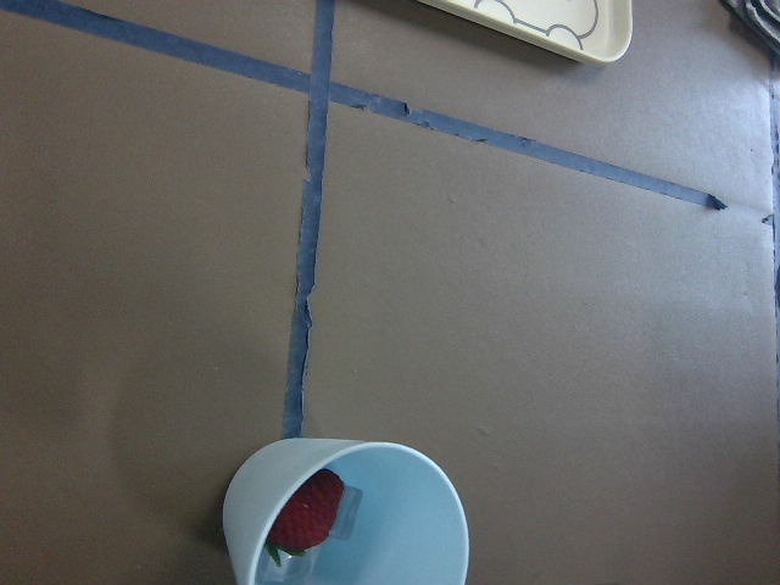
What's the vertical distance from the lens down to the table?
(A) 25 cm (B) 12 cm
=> A
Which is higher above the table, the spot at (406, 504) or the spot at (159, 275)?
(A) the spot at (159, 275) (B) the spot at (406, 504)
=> B
